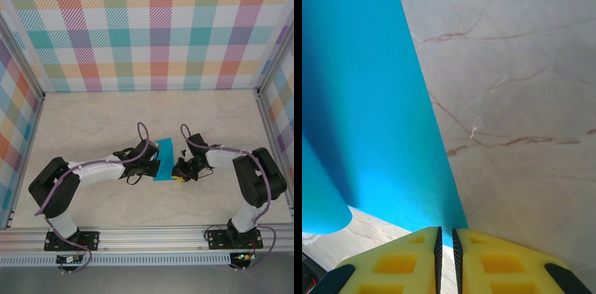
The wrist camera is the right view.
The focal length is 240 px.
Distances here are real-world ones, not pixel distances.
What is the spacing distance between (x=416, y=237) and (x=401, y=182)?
0.023 metres

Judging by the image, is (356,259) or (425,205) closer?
(356,259)

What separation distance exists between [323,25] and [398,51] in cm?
2.9

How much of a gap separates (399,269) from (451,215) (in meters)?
0.025

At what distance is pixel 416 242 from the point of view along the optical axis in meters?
0.077

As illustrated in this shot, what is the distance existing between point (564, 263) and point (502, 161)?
0.116 ft

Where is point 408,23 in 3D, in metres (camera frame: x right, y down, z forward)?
(-0.009, -0.029, 0.056)

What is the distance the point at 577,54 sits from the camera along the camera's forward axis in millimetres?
41

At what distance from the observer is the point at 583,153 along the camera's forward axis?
4.9 cm

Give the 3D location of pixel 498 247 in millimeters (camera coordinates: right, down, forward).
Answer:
(15, 30, 72)

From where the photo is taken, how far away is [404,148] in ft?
0.266

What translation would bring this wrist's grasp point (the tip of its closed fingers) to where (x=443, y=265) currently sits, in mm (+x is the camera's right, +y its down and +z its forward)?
(-2, 21, 21)

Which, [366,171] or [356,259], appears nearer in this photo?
[356,259]

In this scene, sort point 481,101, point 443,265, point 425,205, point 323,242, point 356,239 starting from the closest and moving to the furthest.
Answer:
1. point 481,101
2. point 425,205
3. point 443,265
4. point 356,239
5. point 323,242

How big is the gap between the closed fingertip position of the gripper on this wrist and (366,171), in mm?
46

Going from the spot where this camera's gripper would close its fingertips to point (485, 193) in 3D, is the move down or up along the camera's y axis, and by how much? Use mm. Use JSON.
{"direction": "up", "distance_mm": 22}

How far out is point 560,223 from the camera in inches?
2.41

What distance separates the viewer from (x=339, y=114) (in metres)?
0.092

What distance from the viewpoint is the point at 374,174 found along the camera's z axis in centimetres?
10.2

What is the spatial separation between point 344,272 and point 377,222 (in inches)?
2.96

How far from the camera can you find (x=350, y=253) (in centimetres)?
21.4

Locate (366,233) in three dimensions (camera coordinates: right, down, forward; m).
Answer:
(-0.054, 0.056, 0.155)

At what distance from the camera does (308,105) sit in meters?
0.103

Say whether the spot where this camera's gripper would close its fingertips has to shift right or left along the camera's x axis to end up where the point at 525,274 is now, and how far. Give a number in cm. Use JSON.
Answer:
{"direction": "right", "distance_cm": 1.9}

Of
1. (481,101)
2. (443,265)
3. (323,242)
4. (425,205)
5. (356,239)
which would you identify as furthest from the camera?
(323,242)

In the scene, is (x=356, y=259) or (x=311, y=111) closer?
(x=356, y=259)
